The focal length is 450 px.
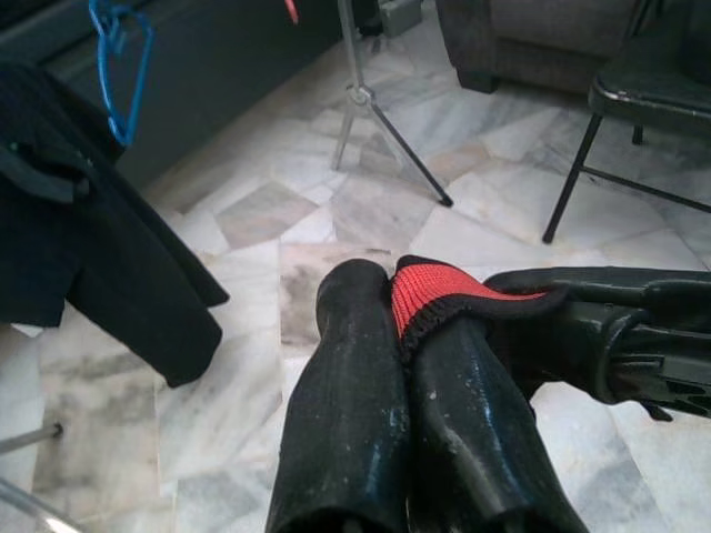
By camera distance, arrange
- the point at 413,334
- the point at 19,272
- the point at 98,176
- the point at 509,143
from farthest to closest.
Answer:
the point at 509,143, the point at 98,176, the point at 19,272, the point at 413,334

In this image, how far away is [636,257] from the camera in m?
0.967

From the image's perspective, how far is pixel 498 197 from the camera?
117.0 centimetres

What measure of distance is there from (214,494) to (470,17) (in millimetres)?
1355

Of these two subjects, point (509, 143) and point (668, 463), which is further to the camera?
point (509, 143)

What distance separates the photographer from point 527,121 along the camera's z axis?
1.311m

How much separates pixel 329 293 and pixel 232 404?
3.188 feet

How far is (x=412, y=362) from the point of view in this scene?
66mm

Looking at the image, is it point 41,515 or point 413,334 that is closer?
point 413,334

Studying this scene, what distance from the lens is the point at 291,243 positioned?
124.4cm

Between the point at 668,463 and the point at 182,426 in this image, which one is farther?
the point at 182,426

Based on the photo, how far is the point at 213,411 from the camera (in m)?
0.975

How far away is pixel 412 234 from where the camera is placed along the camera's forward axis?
1160 millimetres

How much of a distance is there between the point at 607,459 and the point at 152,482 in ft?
2.840

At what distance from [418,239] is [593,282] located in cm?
103.5

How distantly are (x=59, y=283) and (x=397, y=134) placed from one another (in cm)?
80.5

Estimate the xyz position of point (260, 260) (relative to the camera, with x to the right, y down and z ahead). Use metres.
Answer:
(-0.269, -0.035, 1.231)

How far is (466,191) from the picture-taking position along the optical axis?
1.209m

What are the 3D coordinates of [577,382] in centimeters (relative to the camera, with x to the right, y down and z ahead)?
(6.0, 3.0, 12.1)

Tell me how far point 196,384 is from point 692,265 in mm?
1111

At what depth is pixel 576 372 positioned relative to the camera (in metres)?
0.121

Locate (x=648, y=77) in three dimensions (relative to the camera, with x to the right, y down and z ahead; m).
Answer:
(0.486, -0.331, 0.742)

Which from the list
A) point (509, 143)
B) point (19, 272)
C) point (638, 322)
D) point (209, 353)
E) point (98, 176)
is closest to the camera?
point (638, 322)
